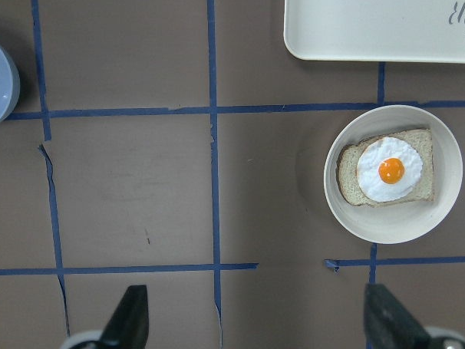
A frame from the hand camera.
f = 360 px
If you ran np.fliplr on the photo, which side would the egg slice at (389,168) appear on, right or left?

Left

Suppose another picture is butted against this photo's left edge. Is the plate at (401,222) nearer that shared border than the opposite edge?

No

